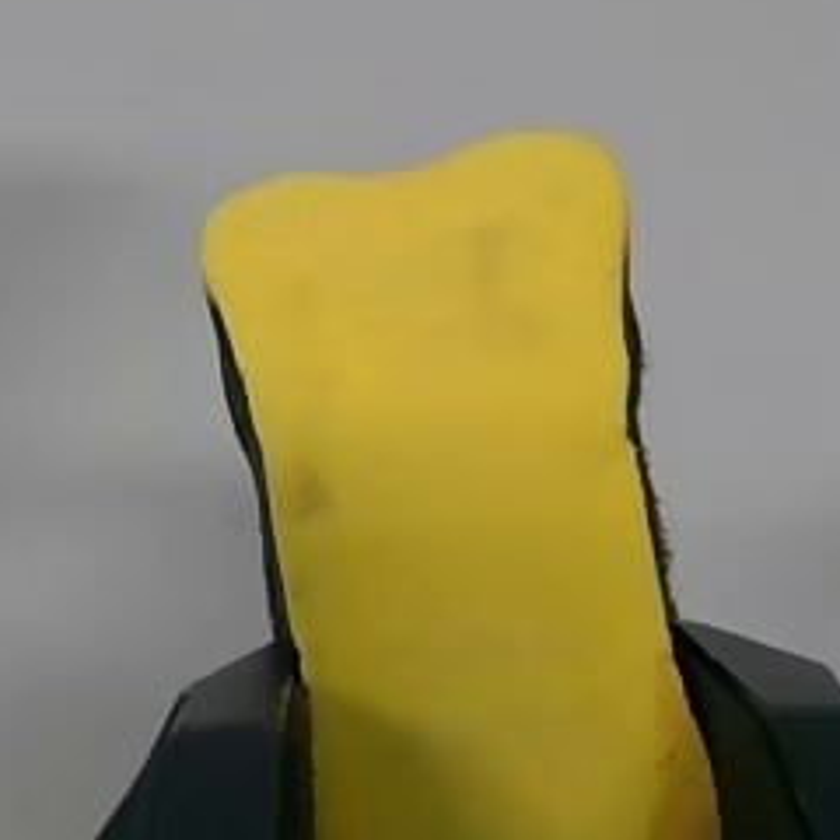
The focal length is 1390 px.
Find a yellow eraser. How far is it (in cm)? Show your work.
Pixel: (425, 320)
Edge pixels: (285, 599), (654, 537)
Size in pixels = sqrt((654 - 285)^2 + (599 - 537)^2) = 374 px
Actual size: about 2.6 cm
Distance from the camera = focal length * actual size / size in pixels = 1390 * 2.6 / 374 = 9.7 cm
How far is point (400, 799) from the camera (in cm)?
8.9
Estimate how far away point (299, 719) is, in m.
0.089
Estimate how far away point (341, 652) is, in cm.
9.3
